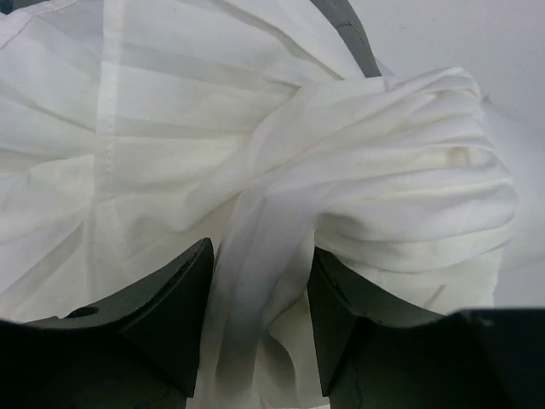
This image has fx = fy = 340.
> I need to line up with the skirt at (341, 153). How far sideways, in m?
Right 0.031 m.
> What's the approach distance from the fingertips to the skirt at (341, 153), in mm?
15 mm.
